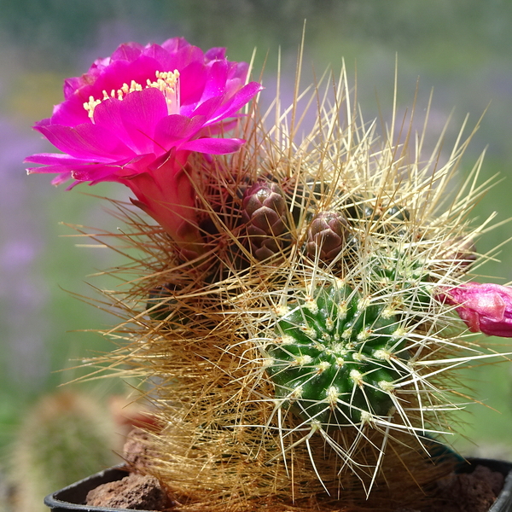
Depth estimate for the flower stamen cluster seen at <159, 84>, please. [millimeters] I'd estimate 185 mm.
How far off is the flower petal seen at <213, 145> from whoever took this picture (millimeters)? That's 178 mm.
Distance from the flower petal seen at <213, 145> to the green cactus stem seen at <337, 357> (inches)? Around 1.8 in, point to point.
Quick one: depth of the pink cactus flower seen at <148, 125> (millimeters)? Its depth is about 173 mm.
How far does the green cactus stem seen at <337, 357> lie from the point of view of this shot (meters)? That's 0.170 m.
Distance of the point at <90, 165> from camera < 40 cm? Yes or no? Yes
